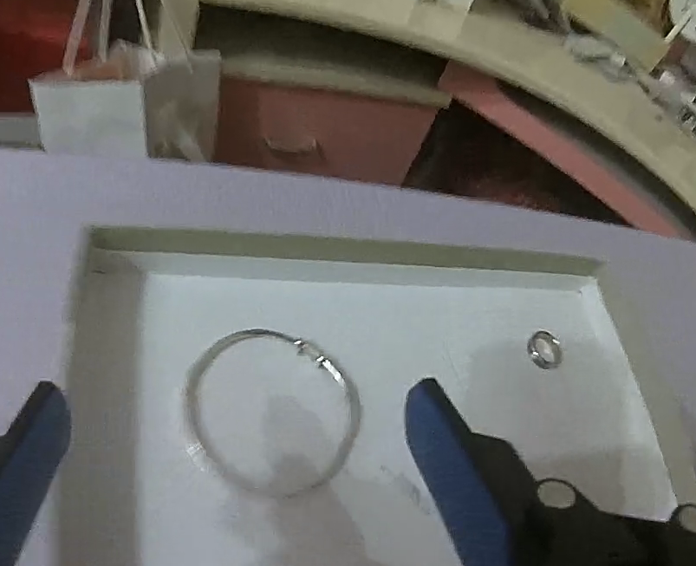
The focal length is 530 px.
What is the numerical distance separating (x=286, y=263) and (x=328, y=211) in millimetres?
57

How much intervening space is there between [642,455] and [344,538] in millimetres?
189

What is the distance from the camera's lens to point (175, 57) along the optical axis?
489 millimetres

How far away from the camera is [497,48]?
608 mm

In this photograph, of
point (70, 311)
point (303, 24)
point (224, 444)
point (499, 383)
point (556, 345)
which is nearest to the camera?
point (70, 311)

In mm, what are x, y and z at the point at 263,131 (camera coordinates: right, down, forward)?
(-102, -191, 646)

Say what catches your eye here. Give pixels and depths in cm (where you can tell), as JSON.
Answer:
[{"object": "thin silver bangle", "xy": [275, 409]}, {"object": "shallow white tray", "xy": [328, 251], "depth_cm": 25.1}, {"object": "paper bag", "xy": [124, 106], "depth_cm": 44.6}, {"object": "small silver ring", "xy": [546, 349]}]

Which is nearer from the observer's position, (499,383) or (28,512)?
(28,512)

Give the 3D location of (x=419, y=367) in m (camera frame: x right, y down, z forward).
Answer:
(0.034, 0.040, 0.249)

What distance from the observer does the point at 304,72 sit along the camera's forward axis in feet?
1.93

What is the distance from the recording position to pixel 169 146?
532mm

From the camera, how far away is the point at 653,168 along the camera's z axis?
601mm

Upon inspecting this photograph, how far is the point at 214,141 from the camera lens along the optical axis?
630mm

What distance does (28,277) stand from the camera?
206 mm

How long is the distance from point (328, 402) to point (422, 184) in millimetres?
818

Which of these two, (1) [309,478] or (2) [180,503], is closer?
(2) [180,503]

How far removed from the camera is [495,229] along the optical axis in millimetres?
337

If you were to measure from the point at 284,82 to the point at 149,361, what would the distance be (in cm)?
46.9
